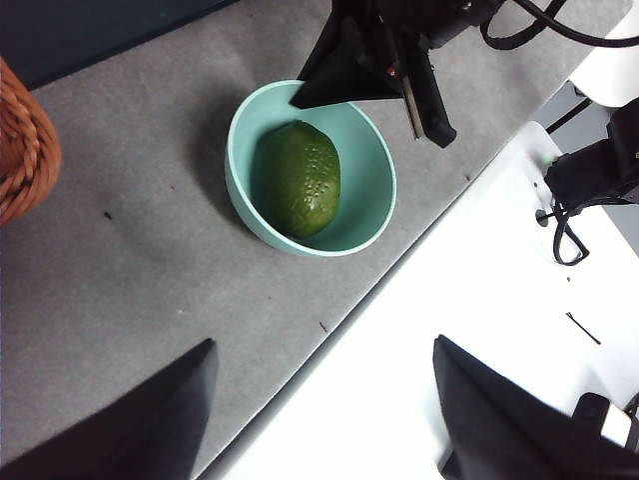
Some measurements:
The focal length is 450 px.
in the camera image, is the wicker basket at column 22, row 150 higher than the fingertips yes
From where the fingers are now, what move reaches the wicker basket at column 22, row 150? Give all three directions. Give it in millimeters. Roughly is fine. left by 141, up by 37, forward by 105
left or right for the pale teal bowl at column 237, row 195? left
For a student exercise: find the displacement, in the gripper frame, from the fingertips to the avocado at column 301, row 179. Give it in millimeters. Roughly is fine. left by 17, up by 9, forward by 169
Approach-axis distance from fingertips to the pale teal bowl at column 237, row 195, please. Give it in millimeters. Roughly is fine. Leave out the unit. 153
